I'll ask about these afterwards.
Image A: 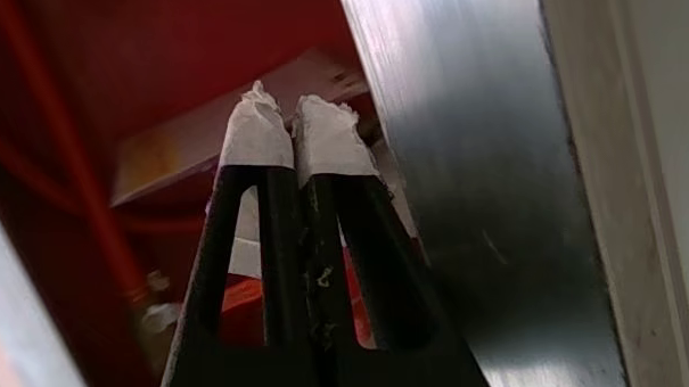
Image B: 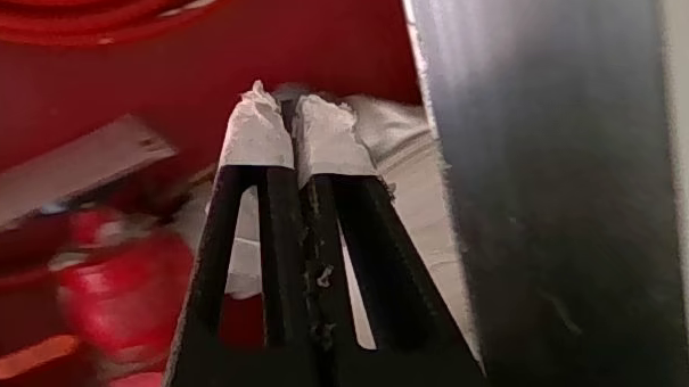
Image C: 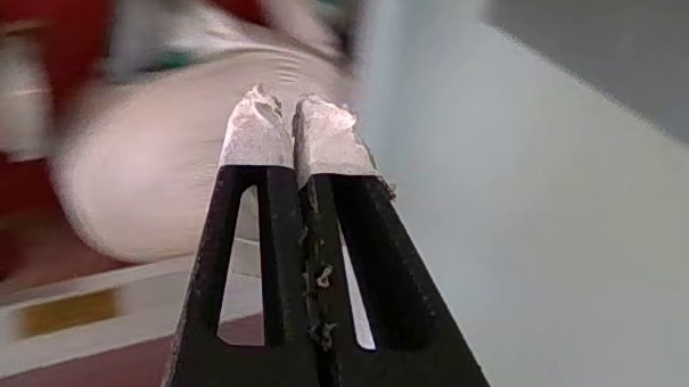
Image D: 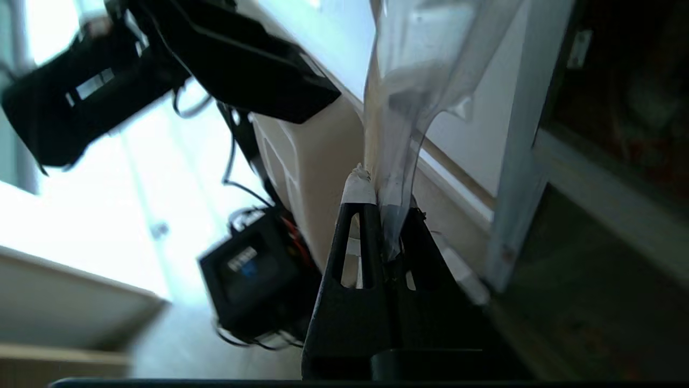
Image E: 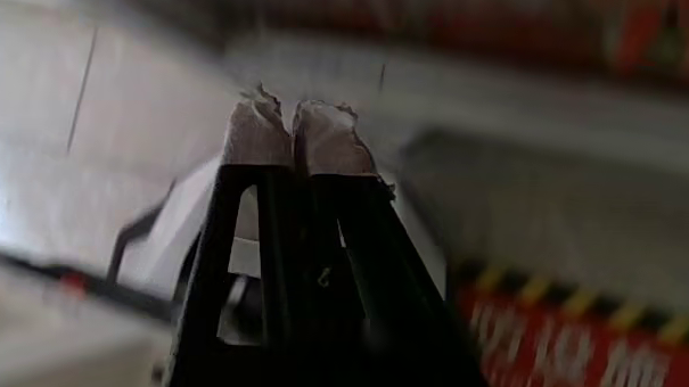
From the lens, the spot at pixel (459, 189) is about 132 centimeters away.
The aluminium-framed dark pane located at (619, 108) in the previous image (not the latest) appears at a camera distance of 35 centimeters.
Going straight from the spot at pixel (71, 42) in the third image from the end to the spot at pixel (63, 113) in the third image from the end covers 7 centimeters.
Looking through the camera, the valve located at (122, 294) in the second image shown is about 55 centimeters away.
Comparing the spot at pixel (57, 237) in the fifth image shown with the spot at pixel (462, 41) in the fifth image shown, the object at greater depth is the spot at pixel (57, 237) in the fifth image shown.
